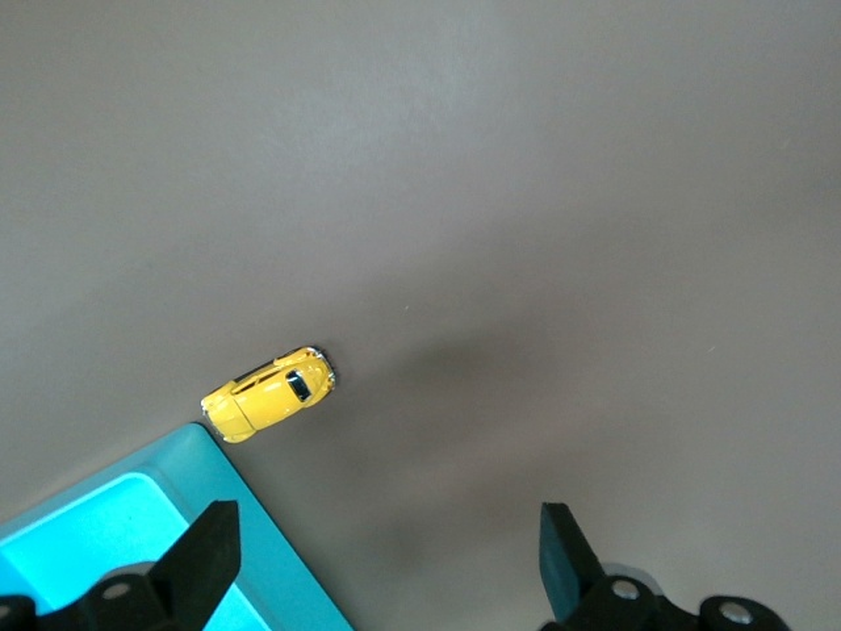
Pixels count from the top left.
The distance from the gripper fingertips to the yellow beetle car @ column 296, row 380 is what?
Approx. 249mm

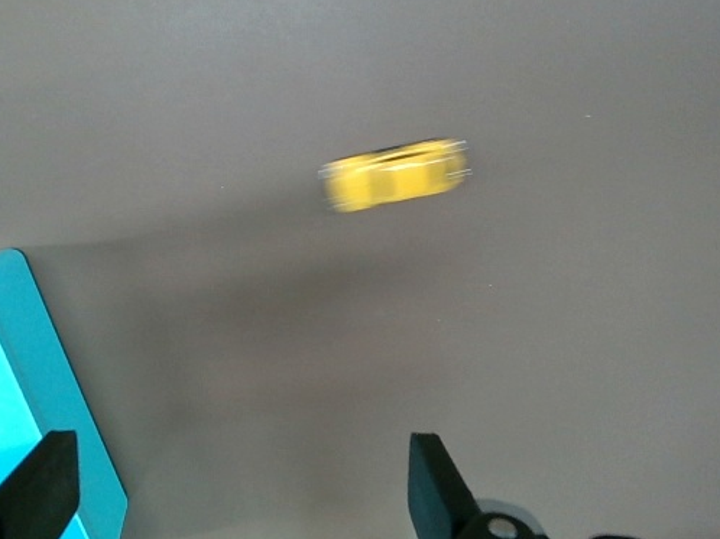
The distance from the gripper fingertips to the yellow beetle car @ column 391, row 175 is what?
Approx. 368mm

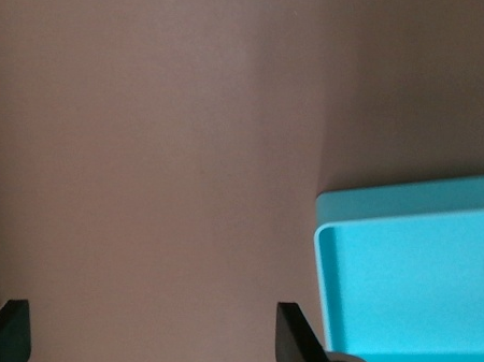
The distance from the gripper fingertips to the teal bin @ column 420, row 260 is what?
Approx. 415mm

